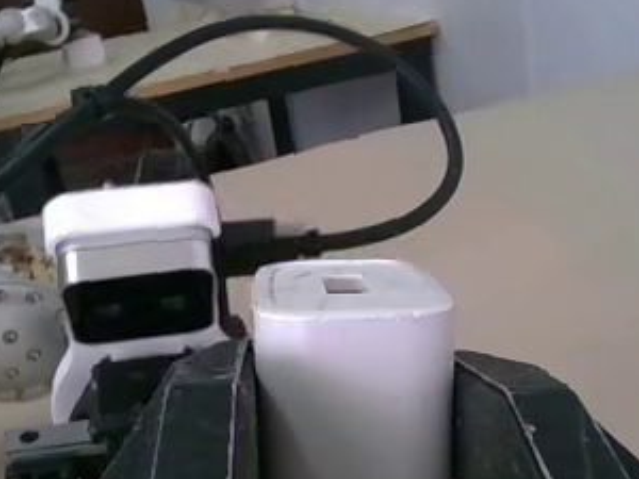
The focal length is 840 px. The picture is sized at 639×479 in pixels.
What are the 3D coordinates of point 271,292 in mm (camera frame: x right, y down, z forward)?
(-5, 6, 93)

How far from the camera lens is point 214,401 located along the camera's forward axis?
0.250ft

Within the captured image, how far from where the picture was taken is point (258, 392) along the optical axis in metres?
0.088

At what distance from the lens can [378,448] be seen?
3.46 inches

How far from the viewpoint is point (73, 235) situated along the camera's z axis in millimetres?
221

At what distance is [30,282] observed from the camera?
0.305 meters

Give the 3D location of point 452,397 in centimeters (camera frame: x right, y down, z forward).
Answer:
(1.4, 1.7, 9.1)

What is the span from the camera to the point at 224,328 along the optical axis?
26.1 centimetres

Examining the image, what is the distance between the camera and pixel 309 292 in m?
0.092

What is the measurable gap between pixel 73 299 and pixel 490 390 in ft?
0.548

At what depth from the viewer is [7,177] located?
0.249 metres

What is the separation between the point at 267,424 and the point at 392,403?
0.013 metres

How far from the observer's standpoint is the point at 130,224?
22.3 cm

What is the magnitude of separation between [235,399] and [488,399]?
24mm

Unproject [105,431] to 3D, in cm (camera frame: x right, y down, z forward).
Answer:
(-6.1, 5.5, 23.7)
